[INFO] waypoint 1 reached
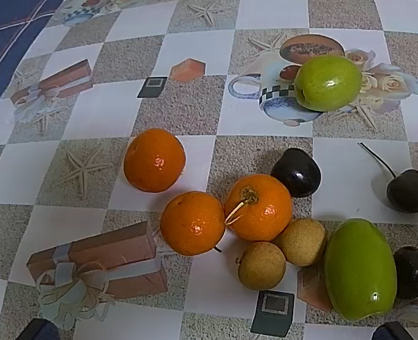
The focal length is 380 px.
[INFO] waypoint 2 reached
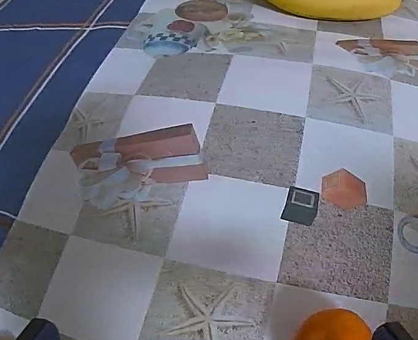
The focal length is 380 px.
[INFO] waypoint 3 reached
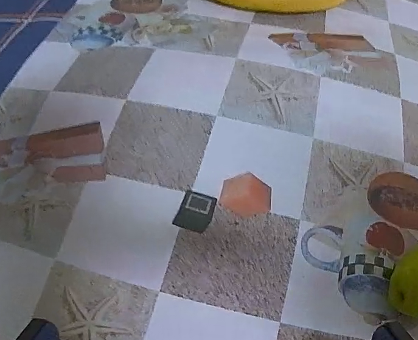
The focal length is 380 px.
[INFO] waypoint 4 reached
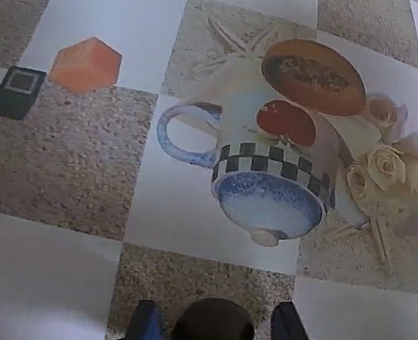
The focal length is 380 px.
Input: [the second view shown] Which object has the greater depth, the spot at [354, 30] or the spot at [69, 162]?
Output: spot at [354, 30]
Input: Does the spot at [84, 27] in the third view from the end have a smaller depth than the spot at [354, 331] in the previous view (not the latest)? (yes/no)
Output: no
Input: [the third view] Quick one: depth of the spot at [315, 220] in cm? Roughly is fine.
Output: 21
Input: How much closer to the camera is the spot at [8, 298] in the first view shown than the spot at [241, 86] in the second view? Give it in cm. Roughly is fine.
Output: 6
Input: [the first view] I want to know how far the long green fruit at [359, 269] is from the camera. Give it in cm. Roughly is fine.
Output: 16
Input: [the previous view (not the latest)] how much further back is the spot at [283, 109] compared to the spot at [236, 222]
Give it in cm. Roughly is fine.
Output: 4
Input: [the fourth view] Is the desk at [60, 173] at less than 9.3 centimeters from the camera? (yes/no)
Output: no
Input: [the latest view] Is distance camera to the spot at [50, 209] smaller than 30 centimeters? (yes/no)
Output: yes
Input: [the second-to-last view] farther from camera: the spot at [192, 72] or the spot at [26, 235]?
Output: spot at [192, 72]
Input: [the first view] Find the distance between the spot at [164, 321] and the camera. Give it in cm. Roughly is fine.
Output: 19
